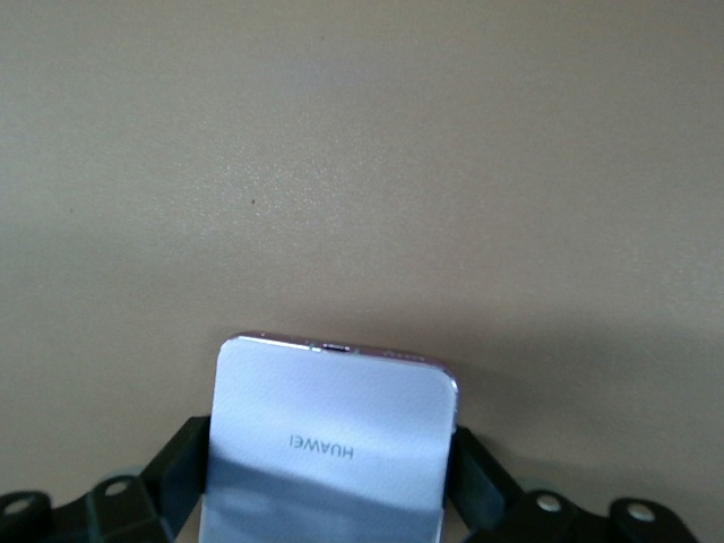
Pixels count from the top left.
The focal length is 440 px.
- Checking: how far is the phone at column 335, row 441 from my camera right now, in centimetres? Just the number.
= 13.1
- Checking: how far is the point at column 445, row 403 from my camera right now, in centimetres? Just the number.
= 12.8
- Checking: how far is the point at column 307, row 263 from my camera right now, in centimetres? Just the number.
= 14.8
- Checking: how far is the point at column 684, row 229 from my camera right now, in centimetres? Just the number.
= 13.5
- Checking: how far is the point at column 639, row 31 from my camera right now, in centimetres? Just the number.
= 13.6
